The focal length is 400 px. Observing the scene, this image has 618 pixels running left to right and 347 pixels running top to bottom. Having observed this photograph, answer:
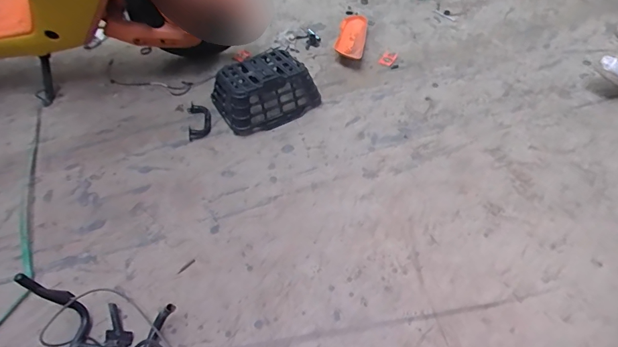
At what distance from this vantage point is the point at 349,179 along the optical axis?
43.78 inches

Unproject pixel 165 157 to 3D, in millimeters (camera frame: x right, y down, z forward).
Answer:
(-420, -46, 1160)

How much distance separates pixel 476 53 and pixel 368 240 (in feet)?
2.971

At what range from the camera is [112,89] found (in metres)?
1.337

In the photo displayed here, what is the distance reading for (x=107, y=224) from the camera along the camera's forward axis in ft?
3.331

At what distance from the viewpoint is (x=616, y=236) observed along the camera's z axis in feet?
3.107

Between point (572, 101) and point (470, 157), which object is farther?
point (572, 101)

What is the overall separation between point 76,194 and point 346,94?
2.848 feet

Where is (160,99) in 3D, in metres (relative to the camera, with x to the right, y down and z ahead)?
(-0.488, -0.243, 1.304)

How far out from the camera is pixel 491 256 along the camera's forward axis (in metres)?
0.936

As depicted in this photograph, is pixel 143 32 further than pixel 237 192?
Yes

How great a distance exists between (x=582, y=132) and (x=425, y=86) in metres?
0.487

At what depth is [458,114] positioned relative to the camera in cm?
126.0

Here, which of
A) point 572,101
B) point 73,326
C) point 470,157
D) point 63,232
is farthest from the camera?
point 572,101

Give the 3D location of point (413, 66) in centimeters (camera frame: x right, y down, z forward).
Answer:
(37.4, -38.1, 141.5)

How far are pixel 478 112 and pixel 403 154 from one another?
311mm

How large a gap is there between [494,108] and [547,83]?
0.794 ft

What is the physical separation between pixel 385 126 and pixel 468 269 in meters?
0.511

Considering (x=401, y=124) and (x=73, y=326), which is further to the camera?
(x=401, y=124)

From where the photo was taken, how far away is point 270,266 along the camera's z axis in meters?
0.946

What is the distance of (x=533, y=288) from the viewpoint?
34.65 inches

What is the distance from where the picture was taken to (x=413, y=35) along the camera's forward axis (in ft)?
5.078

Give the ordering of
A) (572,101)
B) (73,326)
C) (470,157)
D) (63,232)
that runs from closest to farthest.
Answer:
(73,326), (63,232), (470,157), (572,101)
